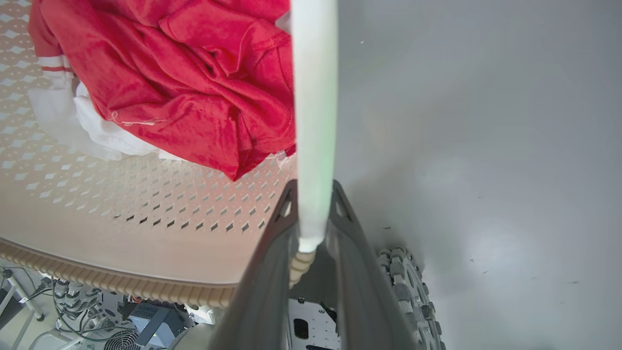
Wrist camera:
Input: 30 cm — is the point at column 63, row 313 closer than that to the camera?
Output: No
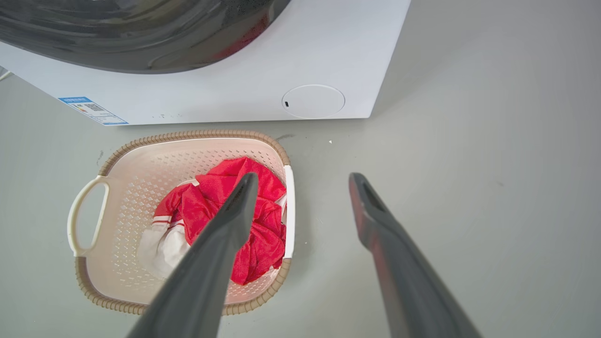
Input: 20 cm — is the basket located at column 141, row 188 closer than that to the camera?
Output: No
